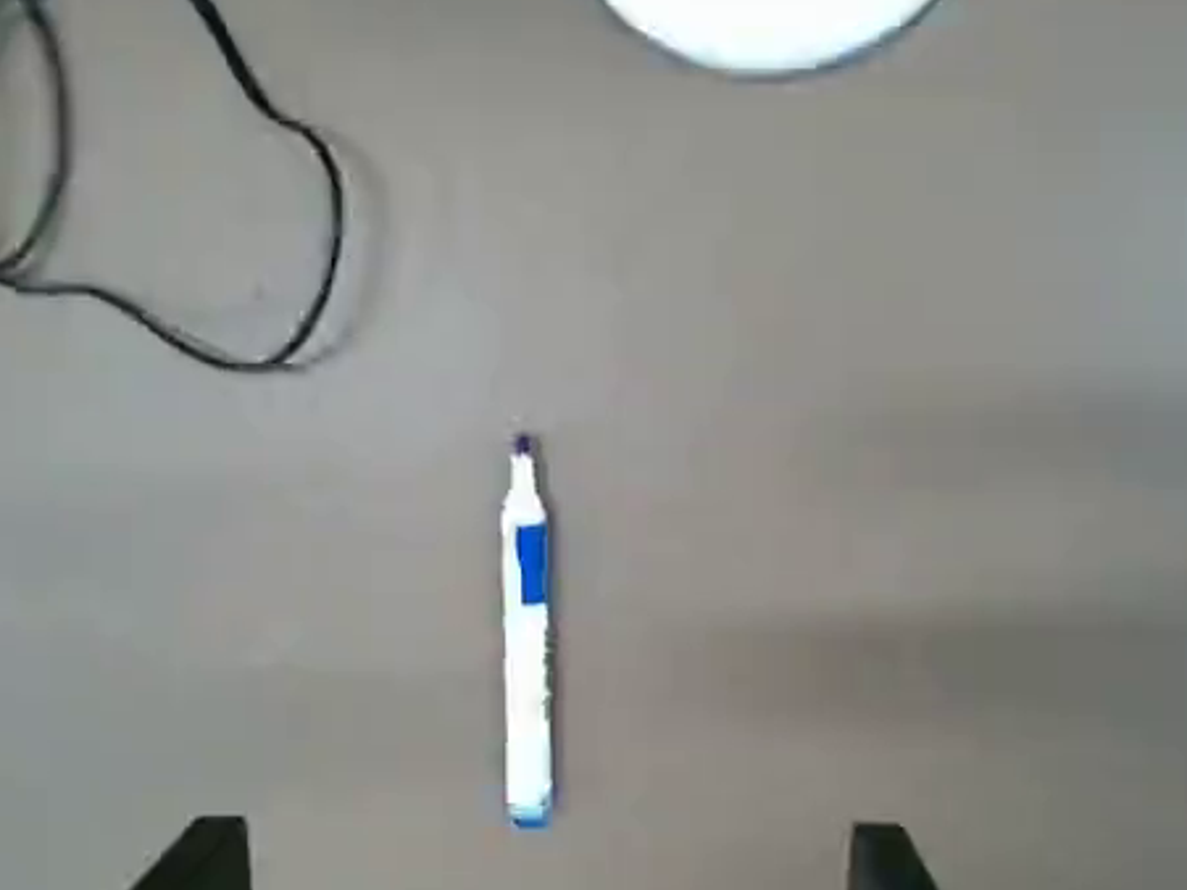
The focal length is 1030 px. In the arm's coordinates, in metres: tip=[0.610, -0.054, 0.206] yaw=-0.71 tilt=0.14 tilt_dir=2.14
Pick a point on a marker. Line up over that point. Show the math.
Marker: at (530, 675)
Where the gripper would land: (672, 601)
Error right in the image ≈ -0.049 m
Error up in the image ≈ -0.026 m
Image right, in the arm's axes = (cos(yaw), sin(yaw)) = (cos(-0.71), sin(-0.71)) = (0.758, -0.652)
Image up, in the arm's axes = (-sin(yaw), cos(yaw)) = (0.652, 0.758)
Move = error right × image right + error up × image up = -0.049 × (0.758, -0.652) + (-0.026) × (0.652, 0.758) = (-0.054, 0.012) m
Target = tip + move = (0.610, -0.054) + (-0.054, 0.012) = (0.556, -0.042) m
Distance to move = √((-0.054)² + 0.012²) = 0.055 m
Lined up already (within 0.02 m)? 0.055 ≥ 0.02, so no
